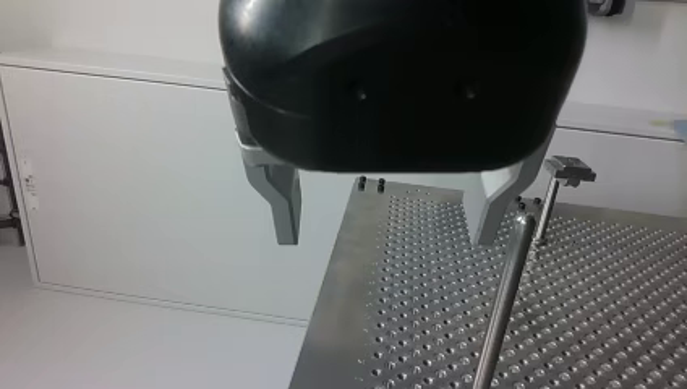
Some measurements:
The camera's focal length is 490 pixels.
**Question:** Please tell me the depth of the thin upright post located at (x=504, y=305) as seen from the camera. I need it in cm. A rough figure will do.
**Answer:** Approx. 30cm

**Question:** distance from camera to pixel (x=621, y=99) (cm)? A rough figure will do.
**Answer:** Approx. 135cm

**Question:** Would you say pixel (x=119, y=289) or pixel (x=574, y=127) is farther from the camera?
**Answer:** Pixel (x=119, y=289)

